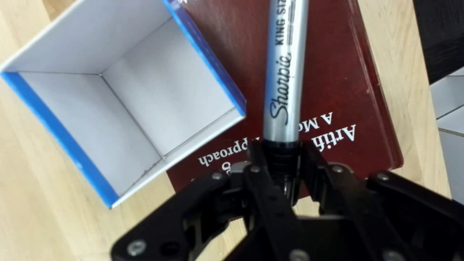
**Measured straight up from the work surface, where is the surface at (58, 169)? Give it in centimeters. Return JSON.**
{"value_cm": 0.0}

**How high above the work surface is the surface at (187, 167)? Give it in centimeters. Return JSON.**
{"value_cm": 3.6}

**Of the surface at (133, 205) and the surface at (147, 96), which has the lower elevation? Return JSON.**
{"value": "surface at (133, 205)"}

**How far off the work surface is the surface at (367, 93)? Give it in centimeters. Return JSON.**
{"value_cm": 3.9}

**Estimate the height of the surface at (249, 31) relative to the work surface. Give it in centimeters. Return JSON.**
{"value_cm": 3.5}

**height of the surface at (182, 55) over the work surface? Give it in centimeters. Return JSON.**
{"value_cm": 3.0}

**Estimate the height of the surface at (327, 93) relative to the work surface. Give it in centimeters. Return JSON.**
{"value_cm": 3.8}

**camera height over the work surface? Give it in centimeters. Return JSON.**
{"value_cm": 25.9}

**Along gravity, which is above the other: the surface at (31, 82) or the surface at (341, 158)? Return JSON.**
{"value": "surface at (31, 82)"}

